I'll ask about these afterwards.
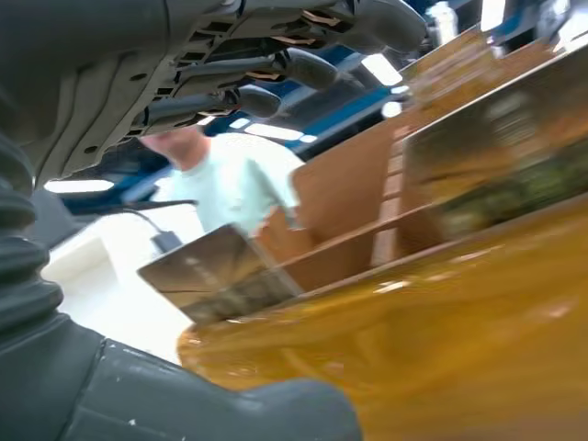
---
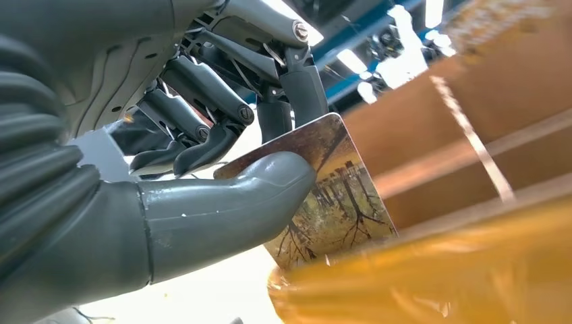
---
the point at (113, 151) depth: 60.3 centimeters
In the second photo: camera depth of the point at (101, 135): 59.9 centimeters
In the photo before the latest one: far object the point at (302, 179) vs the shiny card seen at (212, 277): the point at (302, 179)
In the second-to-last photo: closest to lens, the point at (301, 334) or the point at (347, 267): the point at (301, 334)
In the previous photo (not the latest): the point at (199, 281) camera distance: 14.1 centimeters
